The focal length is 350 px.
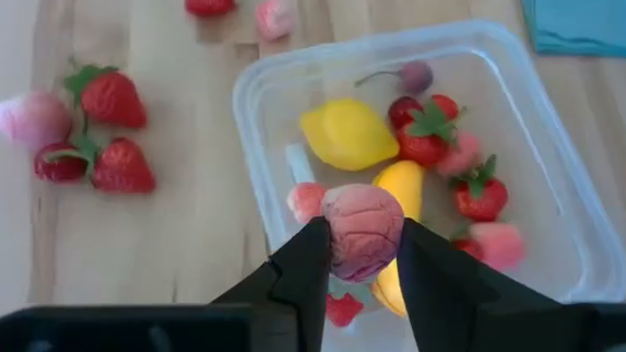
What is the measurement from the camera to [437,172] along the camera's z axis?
0.236 meters

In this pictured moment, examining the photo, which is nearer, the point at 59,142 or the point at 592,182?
the point at 59,142

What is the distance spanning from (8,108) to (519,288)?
0.248m

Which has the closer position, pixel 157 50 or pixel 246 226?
pixel 246 226

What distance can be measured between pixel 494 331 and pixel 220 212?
0.190 metres

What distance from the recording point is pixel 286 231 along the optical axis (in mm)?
223

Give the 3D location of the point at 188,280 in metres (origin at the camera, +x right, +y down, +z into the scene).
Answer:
(-0.072, 0.061, 0.210)

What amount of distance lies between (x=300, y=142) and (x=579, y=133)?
22.6 centimetres

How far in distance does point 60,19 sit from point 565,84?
1.267 ft

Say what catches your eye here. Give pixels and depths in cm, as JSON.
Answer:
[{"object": "pink berry", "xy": [361, 221], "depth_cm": 9.2}, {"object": "lemon", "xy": [349, 135], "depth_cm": 20.8}, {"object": "banana", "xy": [405, 184], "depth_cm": 20.9}]

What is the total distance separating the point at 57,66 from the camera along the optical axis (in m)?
0.235

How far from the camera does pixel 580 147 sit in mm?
269

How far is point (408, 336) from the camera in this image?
215 mm

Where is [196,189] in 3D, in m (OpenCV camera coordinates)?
(-0.073, 0.008, 0.224)

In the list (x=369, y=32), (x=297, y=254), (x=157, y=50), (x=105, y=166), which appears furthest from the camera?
(x=369, y=32)

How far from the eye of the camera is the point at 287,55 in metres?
0.257

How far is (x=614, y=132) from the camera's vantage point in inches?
10.92

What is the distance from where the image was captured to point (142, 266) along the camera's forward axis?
20.9 centimetres
